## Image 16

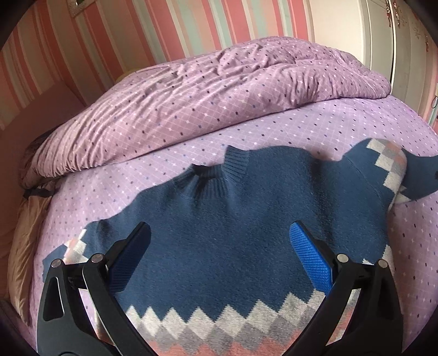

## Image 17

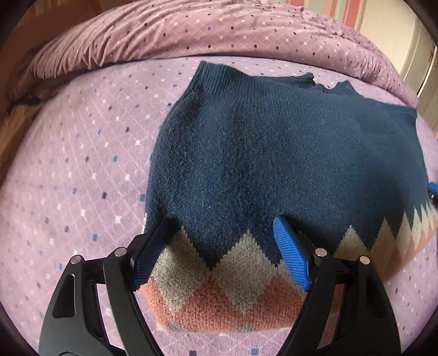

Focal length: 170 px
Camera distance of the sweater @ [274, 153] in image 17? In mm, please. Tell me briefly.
130 mm from the camera.
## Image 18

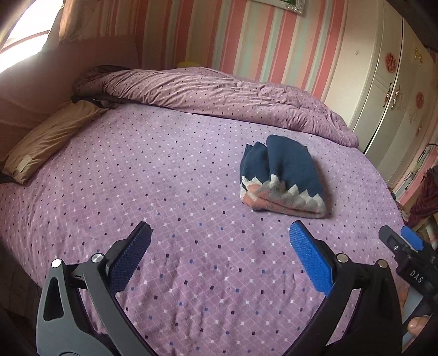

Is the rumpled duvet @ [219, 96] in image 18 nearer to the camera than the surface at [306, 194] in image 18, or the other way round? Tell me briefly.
Closer: the surface at [306, 194] in image 18
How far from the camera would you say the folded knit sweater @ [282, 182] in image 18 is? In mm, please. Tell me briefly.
447 mm from the camera.
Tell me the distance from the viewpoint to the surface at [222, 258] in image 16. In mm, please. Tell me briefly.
229 mm from the camera.
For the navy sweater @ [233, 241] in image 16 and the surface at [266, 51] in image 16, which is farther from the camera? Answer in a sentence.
I think the surface at [266, 51] in image 16.
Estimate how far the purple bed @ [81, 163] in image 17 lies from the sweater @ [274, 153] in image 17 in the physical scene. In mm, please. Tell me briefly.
Around 236 mm, point to point.
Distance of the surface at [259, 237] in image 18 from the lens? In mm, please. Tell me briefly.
Roughly 386 mm.
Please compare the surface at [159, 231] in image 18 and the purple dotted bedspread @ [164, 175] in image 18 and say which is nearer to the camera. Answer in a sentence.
That would be the surface at [159, 231] in image 18.
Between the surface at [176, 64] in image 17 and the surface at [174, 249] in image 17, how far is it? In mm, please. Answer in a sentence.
I'd say 358 mm.
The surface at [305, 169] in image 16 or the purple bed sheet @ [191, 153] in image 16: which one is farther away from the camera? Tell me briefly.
the purple bed sheet @ [191, 153] in image 16
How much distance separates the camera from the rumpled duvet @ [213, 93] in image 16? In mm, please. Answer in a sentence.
The rumpled duvet @ [213, 93] in image 16 sits about 428 mm away.
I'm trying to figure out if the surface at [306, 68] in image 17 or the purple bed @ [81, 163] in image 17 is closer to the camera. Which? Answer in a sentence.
The closer one is the purple bed @ [81, 163] in image 17.
